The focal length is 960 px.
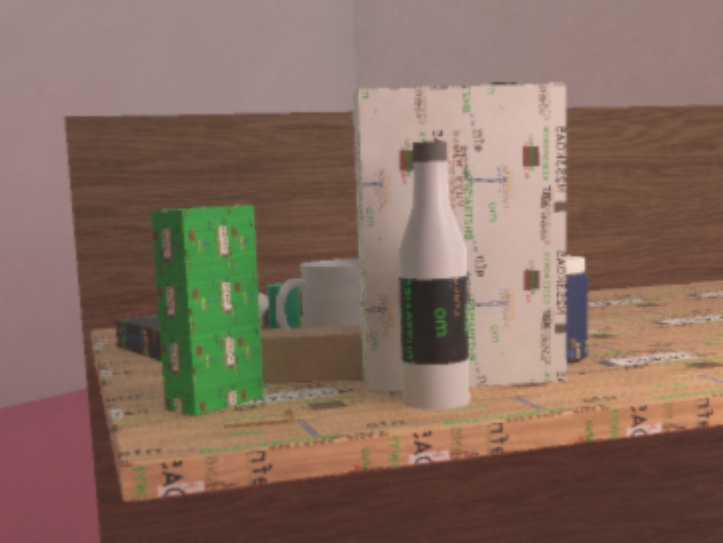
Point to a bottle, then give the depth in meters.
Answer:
(433, 291), 0.828 meters

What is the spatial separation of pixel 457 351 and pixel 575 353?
224 mm

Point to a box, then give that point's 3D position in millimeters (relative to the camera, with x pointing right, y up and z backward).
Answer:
(207, 307), at (-136, -32, -852)

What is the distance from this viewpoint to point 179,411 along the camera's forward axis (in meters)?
0.858

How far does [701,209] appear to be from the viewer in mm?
1822

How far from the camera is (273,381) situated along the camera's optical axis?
0.971 metres

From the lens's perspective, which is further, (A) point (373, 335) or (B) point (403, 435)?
(A) point (373, 335)

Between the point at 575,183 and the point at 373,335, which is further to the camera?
the point at 575,183

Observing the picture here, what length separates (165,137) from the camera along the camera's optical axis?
1.521m

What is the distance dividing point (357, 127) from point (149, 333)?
1.293ft

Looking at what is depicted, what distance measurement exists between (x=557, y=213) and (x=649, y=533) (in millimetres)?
1157

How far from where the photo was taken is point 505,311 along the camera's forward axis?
920mm

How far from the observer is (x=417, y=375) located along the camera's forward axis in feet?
2.758

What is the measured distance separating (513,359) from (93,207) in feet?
2.694

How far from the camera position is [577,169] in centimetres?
173.8

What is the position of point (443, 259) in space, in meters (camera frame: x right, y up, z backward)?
(0.070, 0.010, -0.826)

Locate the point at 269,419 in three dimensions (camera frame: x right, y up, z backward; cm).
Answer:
(-7.8, -12.5, -80.6)

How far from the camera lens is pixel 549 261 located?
3.017 ft
